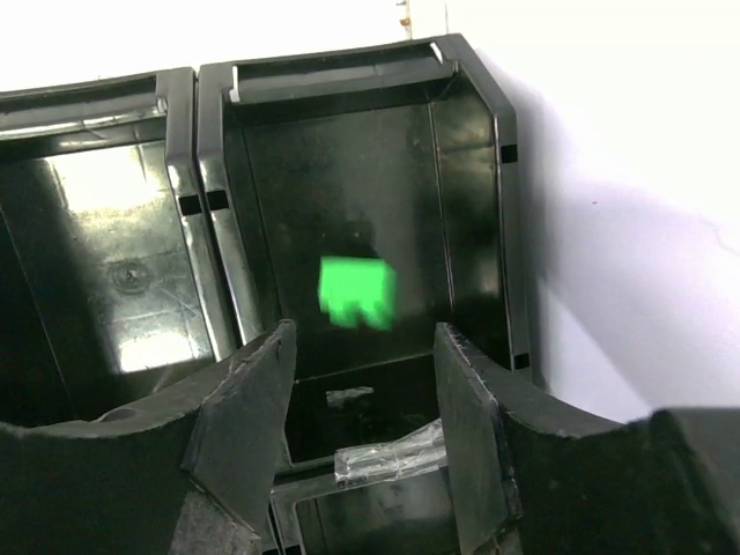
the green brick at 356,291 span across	4 cm.
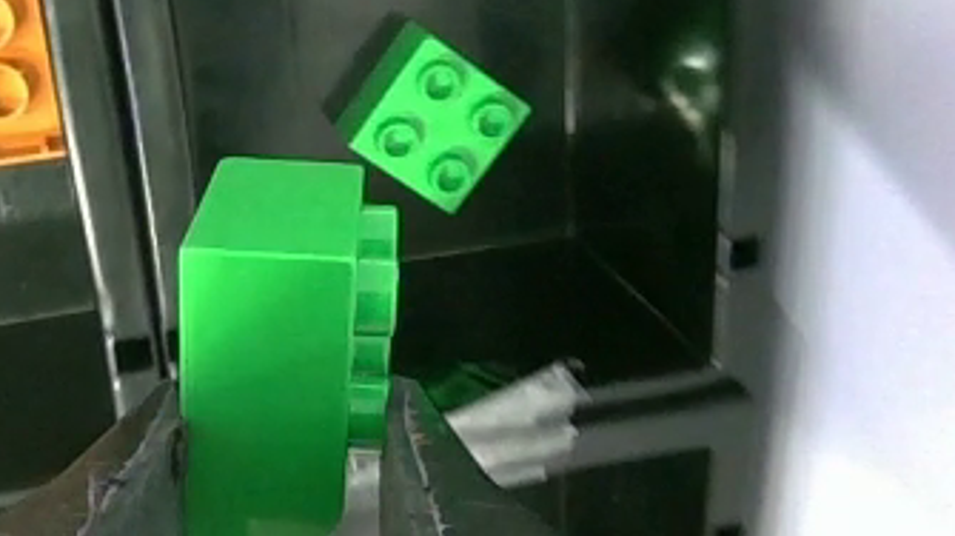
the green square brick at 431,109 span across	4 cm.
